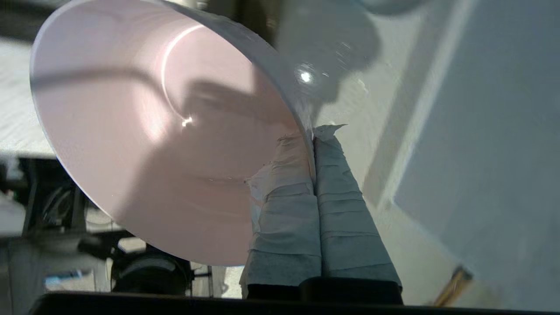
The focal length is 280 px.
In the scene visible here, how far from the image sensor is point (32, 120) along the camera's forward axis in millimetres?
251

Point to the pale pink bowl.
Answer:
(153, 140)
